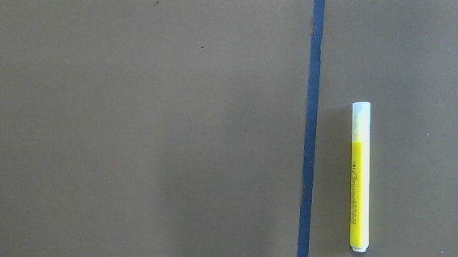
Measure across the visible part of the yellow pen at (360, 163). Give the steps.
Real span: about 13.2 cm
Edge pixels: (359, 251), (361, 102)
Span in pixels = sqrt((361 - 359)^2 + (251 - 102)^2) = 149 px
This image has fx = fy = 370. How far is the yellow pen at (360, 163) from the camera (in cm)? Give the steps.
Depth = focal length * real span / span in pixels = 370 * 13.2 / 149 = 32.8 cm
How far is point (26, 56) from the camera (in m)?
0.39
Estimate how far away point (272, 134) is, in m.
0.35
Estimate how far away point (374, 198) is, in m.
0.34
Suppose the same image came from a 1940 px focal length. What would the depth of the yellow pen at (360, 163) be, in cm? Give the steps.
Depth = focal length * real span / span in pixels = 1940 * 13.2 / 149 = 171.9 cm
